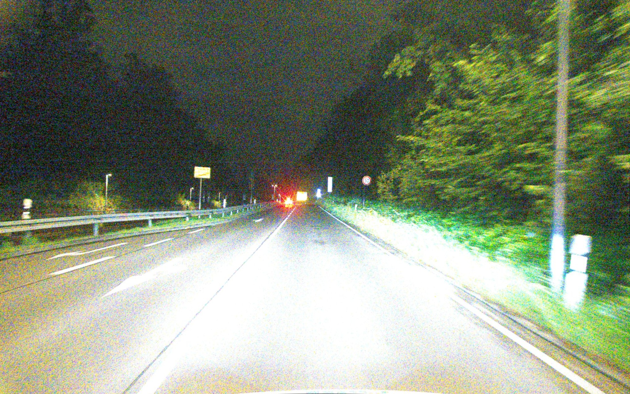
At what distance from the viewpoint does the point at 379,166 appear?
3336cm

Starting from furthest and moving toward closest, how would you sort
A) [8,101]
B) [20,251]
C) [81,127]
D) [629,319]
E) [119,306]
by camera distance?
1. [81,127]
2. [8,101]
3. [20,251]
4. [119,306]
5. [629,319]

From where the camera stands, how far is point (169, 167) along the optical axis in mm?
73228

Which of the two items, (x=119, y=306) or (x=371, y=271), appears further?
(x=371, y=271)

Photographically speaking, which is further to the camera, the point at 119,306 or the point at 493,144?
the point at 493,144

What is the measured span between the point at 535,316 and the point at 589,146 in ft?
13.9

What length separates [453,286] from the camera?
9.29 meters

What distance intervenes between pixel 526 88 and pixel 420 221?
232 inches

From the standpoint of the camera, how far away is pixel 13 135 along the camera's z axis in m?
43.1

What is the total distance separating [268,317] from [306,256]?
690cm

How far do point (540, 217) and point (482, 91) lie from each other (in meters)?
5.41

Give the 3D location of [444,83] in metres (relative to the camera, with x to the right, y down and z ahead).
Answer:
(4.42, -3.72, 18.76)

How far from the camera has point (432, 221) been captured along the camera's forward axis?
16916 mm

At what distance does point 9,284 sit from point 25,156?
47.9 metres

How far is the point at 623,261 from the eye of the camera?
7699mm

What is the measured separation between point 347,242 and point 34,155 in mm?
50128

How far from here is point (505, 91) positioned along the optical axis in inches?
532

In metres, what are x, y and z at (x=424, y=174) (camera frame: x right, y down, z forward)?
(3.47, -0.60, 17.70)

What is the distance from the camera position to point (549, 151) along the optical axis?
37.0ft

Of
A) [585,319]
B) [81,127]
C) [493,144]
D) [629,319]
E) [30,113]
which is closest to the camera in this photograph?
[629,319]

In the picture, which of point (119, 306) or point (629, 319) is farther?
point (119, 306)

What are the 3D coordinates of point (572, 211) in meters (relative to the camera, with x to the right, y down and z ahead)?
(4.26, 0.29, 8.95)

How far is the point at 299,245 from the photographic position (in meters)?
16.8
